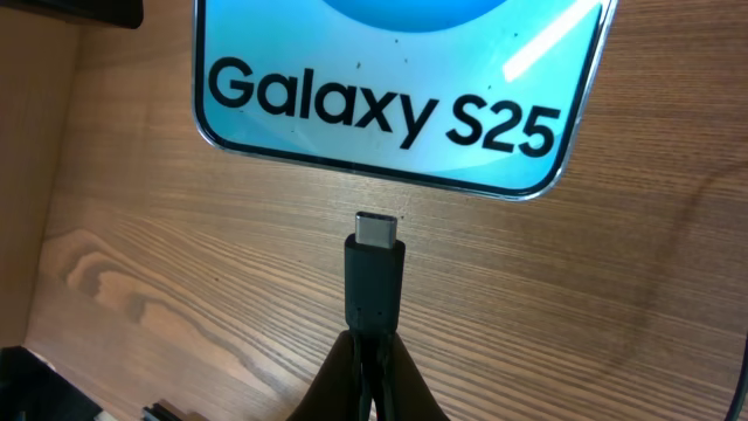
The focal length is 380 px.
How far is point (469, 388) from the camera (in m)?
0.310
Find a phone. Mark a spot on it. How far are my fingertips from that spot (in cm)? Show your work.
Where the fingertips would meet: pixel (369, 348), depth ~ 9.5 cm
Phone: pixel (414, 91), depth ~ 7.3 cm
Ahead = object depth - fingertip depth = 7.3 - 9.5 = -2.2 cm
Right of the fingertips ~ 0.9 cm
Down from the fingertips ~ -5.7 cm
Distance = sqrt(ahead**2 + right**2 + down**2) = sqrt((-2.2)**2 + 0.9**2 + (-5.7)**2) = 6.2 cm
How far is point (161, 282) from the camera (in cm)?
50.9
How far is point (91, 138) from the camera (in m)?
0.636
